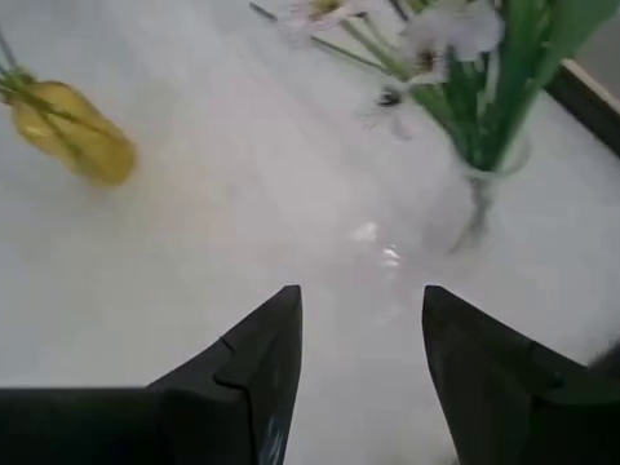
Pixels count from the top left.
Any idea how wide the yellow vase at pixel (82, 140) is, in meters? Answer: roughly 0.059 meters
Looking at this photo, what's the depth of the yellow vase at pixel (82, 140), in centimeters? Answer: Looks like 38.5 centimeters.
